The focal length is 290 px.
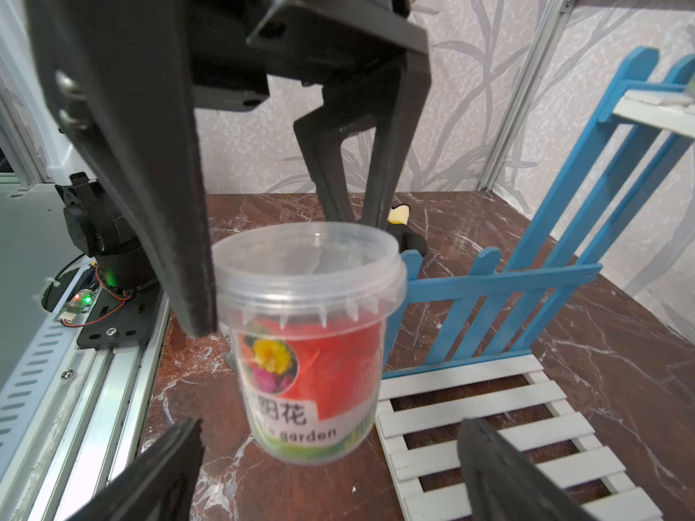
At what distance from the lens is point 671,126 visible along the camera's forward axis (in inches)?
6.25

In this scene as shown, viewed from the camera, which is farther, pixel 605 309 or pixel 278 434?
pixel 605 309

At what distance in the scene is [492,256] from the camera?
0.789 feet

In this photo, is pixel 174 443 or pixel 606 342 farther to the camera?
pixel 606 342

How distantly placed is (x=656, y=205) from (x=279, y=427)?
0.681 metres

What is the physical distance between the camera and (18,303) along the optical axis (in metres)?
0.326

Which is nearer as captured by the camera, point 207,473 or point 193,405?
point 207,473

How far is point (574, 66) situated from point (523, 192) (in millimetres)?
242

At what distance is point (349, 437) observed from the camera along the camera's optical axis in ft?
0.338

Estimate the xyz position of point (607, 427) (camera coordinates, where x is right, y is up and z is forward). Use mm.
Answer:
(277, -166, 330)

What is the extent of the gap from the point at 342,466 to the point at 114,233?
1.060ft

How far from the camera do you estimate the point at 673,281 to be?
495 mm

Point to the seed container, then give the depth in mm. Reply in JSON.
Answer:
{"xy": [309, 343], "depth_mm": 79}

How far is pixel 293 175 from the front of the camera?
0.686 m

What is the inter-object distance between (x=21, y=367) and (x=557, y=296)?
1.789ft

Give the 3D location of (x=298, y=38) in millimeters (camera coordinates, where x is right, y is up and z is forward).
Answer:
(-15, 61, 86)

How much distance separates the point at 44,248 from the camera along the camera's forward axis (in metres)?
0.400

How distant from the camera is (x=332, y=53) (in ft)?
0.320
